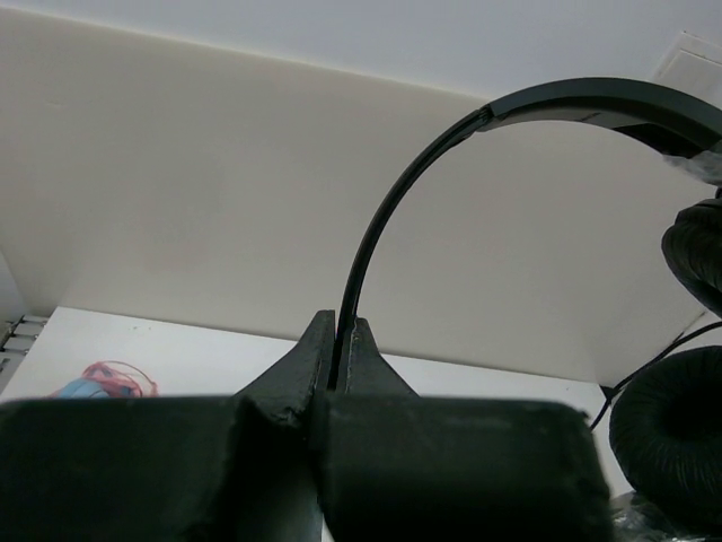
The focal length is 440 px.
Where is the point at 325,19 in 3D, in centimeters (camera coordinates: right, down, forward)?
(-4.0, -28.5, 49.0)

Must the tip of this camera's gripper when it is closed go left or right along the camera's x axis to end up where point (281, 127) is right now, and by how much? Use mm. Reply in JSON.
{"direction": "left", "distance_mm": 93}

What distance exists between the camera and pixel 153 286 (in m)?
0.73

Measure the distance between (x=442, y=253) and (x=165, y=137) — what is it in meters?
0.43

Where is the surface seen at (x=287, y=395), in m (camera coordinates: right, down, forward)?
(-0.013, 0.022, 0.080)

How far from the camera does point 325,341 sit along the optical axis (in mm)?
114

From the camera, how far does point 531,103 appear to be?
12.3cm

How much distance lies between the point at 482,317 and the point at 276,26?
1.885 ft

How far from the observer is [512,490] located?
0.098ft

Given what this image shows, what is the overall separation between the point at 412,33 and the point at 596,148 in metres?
0.28

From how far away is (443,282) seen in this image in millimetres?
746

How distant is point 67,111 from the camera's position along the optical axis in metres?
0.53

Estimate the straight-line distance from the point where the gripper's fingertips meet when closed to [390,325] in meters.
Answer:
0.68

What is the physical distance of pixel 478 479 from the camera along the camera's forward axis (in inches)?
1.19

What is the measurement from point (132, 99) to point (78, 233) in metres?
0.25

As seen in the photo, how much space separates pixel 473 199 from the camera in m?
0.63

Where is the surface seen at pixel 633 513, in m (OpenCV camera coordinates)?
(0.094, 0.082, 0.152)

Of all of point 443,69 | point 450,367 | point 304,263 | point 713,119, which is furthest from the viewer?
point 450,367

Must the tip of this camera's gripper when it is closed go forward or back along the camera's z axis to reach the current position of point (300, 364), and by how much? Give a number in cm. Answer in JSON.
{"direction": "back", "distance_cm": 5.2}

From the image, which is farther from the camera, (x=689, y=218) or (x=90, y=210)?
(x=90, y=210)

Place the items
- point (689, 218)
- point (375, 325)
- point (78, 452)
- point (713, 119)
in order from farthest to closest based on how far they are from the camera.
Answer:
point (375, 325)
point (689, 218)
point (713, 119)
point (78, 452)

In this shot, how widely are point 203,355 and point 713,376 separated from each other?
732 mm

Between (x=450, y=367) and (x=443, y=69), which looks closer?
(x=443, y=69)

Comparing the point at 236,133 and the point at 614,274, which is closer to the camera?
the point at 236,133

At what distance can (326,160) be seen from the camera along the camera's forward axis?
22.91 inches

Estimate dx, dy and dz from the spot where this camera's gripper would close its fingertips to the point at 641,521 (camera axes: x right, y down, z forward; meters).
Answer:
(0.102, 0.068, 0.001)

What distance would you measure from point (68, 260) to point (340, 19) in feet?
1.79
